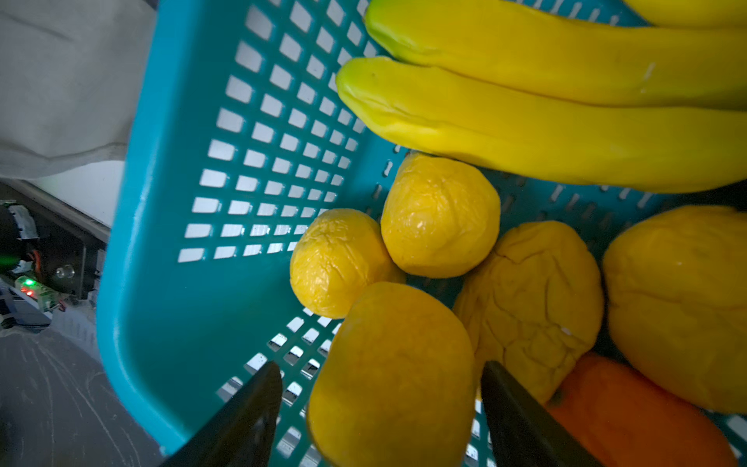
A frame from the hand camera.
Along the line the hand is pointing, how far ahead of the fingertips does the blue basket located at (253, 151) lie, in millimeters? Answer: 47 mm
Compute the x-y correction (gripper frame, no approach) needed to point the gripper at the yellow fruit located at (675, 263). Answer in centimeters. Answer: 10.0 cm right, 3.7 cm up
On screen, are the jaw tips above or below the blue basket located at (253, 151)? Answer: Below
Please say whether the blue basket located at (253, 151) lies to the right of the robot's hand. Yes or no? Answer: No
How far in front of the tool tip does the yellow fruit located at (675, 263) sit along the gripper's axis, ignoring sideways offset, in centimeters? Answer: 1.1 cm
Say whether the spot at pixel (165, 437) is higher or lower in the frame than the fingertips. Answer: Lower
